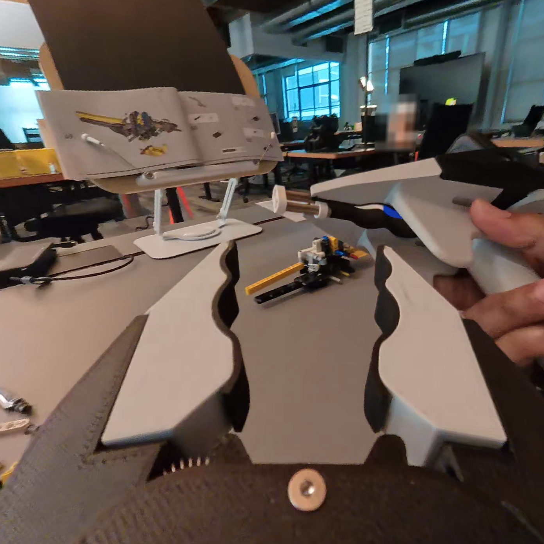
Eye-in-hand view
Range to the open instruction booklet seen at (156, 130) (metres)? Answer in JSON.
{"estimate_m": 0.519}
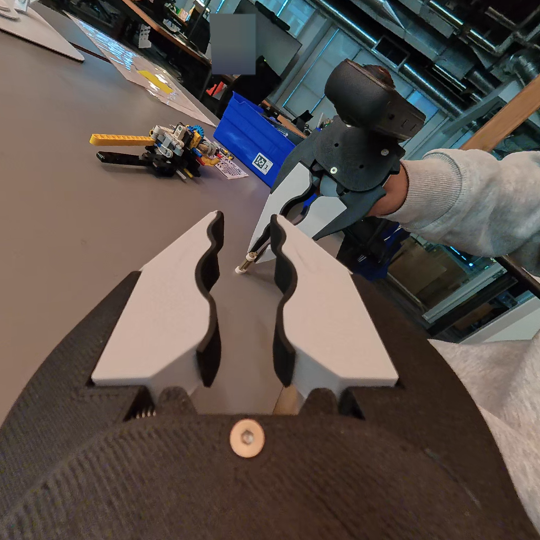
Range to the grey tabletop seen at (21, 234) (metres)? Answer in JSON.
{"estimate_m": 0.162}
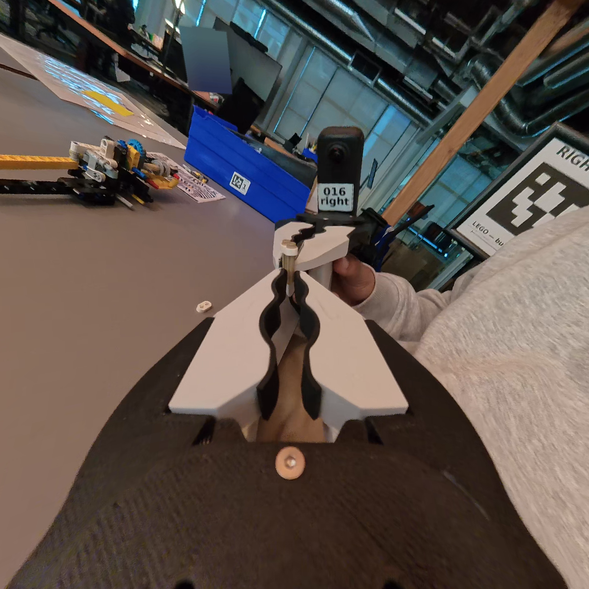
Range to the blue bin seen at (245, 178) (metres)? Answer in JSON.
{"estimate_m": 0.519}
